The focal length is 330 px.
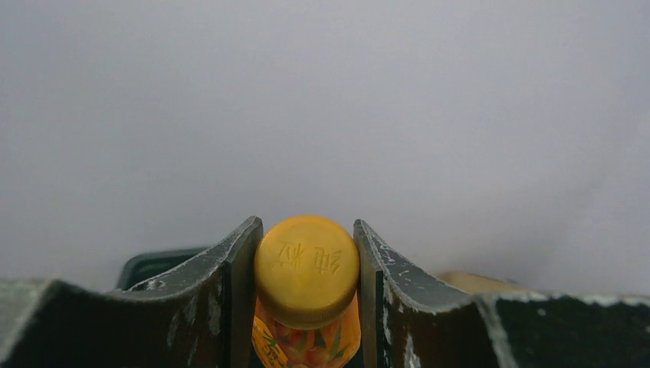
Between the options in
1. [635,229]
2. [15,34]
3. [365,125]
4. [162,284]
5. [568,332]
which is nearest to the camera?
[568,332]

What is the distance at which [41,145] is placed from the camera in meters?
0.33

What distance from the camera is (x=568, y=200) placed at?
728mm

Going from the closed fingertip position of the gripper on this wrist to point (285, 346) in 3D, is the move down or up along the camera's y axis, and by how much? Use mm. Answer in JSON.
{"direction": "down", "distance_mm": 52}

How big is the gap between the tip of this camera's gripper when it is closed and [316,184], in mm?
330

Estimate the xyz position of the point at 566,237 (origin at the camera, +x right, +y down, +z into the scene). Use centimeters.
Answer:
(58.0, 12.2, 78.4)

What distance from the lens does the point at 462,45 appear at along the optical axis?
0.45 m

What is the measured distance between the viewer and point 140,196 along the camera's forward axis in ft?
1.30

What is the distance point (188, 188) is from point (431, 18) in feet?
1.24

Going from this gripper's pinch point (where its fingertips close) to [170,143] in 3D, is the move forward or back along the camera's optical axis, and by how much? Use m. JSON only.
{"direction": "forward", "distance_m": 0.231}

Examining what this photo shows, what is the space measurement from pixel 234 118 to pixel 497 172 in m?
0.47

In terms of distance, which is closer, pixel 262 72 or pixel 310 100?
pixel 262 72

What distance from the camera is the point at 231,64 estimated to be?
375mm

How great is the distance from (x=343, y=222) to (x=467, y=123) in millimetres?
251

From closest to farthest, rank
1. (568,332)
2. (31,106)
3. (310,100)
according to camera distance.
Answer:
(568,332)
(31,106)
(310,100)

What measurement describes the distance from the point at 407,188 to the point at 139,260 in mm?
402

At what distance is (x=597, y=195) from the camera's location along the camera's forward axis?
72.0 centimetres

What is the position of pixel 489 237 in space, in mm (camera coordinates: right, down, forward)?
(347, 107, 692)

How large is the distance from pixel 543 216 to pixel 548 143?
200 millimetres

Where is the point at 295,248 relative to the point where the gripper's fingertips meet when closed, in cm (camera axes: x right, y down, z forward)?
(-0.5, 0.6, -2.5)

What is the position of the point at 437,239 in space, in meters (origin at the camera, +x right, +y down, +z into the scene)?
(0.218, 0.103, 0.636)

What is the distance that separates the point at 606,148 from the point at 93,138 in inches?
35.13

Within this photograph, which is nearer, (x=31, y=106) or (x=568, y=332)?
(x=568, y=332)

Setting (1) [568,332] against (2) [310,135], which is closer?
(1) [568,332]

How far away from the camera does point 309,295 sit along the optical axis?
11.7 centimetres

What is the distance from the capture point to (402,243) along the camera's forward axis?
1.988 ft

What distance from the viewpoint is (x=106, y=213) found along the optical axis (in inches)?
15.30
